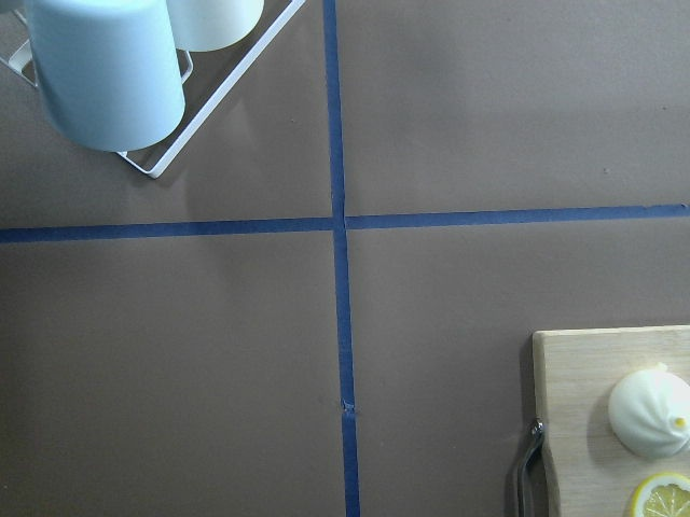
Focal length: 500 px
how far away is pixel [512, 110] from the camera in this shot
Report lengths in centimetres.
39.0 cm
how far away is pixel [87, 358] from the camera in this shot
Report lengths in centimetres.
35.9 cm
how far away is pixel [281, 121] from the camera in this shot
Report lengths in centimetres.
38.1 cm
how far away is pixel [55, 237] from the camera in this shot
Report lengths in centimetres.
36.5 cm
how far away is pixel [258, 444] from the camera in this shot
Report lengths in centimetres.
35.9 cm
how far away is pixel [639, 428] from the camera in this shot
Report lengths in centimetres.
32.8 cm
